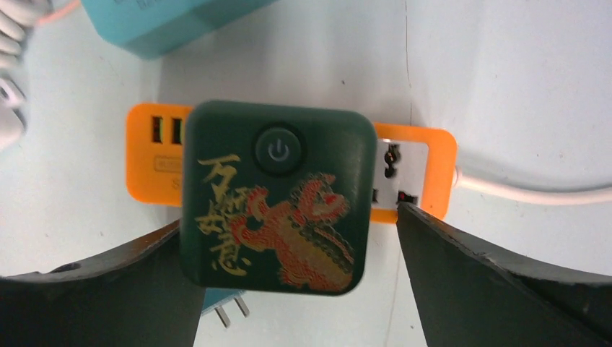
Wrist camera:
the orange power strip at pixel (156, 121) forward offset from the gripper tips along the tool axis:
3cm
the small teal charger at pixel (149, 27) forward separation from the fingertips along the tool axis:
6cm
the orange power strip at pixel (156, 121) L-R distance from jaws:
7cm left
